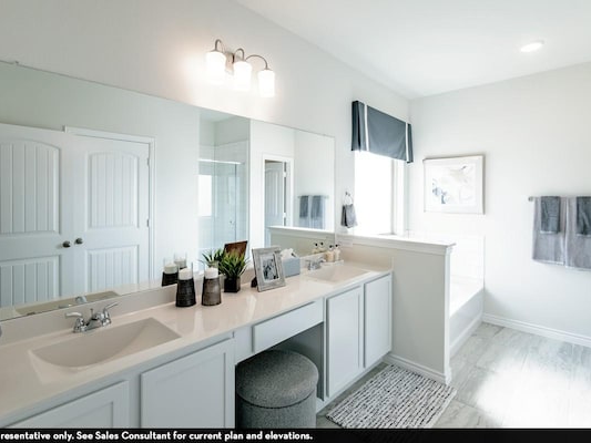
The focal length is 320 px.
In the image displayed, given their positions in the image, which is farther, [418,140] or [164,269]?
[418,140]

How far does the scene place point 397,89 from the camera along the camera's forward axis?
142 inches

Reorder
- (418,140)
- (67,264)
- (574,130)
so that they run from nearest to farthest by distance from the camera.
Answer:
(67,264), (574,130), (418,140)

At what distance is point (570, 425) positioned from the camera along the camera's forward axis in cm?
198

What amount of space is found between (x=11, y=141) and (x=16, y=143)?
2 centimetres

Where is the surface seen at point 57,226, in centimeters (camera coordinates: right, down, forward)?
(-104, 2, 133)

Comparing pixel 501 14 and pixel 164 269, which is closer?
pixel 164 269

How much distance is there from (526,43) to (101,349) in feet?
11.7

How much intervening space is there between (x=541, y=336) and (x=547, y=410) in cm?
146

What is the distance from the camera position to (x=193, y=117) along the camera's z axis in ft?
5.91

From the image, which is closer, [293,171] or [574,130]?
[293,171]

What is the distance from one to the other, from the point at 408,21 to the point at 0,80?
2.38 metres

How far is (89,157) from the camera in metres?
1.40

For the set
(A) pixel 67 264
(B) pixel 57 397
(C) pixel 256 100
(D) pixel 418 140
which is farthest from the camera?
(D) pixel 418 140

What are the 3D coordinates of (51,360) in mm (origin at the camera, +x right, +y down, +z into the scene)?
(-954, 544, 1192)

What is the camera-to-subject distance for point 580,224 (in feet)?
9.81

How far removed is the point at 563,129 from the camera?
3.11m

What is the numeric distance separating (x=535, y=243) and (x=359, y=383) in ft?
7.61

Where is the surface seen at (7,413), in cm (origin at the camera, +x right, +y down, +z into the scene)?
(-78, 52, 82)

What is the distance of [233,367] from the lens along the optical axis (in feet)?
4.55

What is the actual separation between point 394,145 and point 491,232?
1420 millimetres

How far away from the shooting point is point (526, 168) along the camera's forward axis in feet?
10.9

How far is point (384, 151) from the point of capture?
3.45 metres
